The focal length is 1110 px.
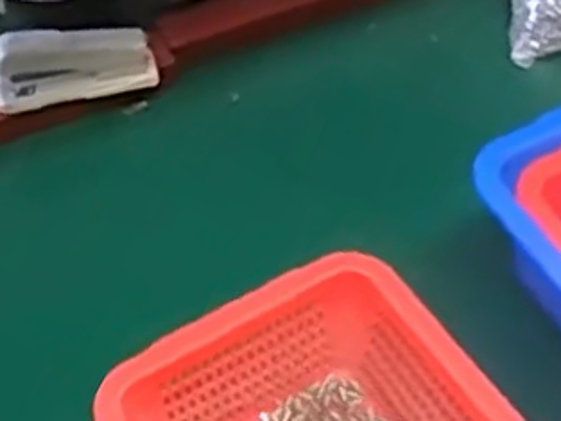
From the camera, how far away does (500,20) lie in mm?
937

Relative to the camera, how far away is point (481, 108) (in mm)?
885

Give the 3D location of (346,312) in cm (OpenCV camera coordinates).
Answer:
(4.1, 6.4, 69.7)

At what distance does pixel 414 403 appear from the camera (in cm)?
68.0

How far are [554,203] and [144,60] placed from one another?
32.2 centimetres

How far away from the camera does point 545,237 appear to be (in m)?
0.68

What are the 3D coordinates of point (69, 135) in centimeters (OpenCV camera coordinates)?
(-16.5, -5.9, 85.2)

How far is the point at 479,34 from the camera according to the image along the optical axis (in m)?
0.93

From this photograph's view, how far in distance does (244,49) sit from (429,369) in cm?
36.2

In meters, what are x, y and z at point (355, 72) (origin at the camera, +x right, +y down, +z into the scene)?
(0.061, -0.113, 0.908)

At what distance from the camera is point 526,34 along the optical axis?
0.91 metres

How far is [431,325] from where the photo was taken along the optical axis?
0.66 m

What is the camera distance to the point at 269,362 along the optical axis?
0.69 m

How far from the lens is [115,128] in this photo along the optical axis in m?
0.86
